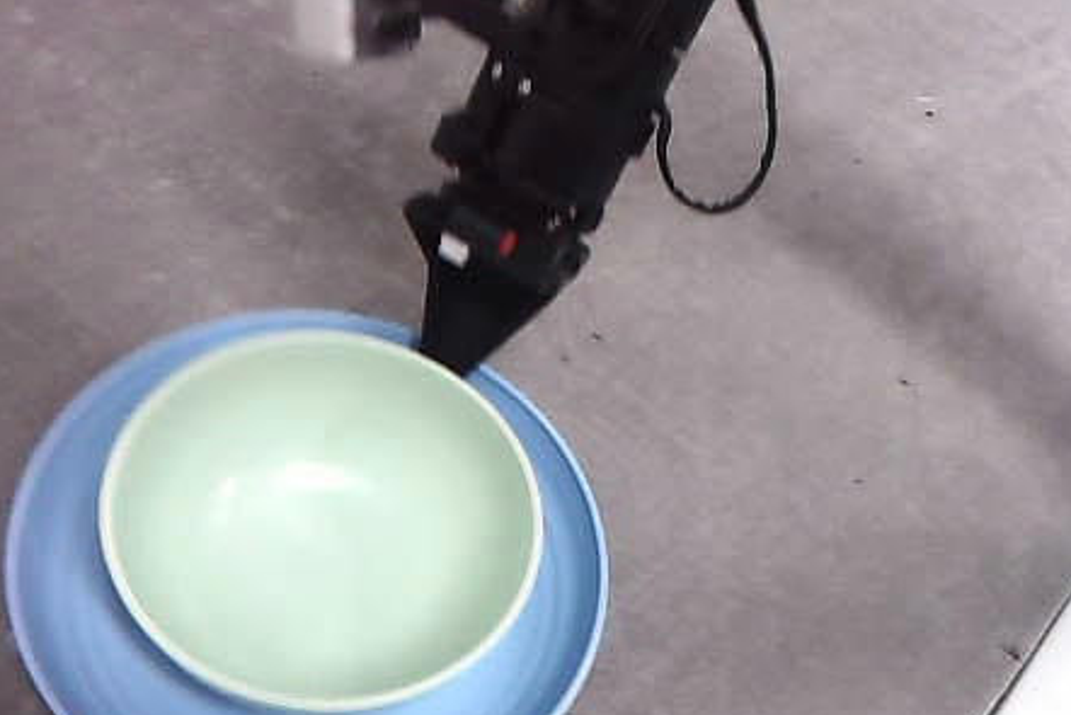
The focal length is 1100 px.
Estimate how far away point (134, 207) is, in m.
0.539
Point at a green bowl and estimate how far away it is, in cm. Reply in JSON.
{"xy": [323, 505], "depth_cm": 43.2}
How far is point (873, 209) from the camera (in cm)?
66.8
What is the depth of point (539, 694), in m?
0.411
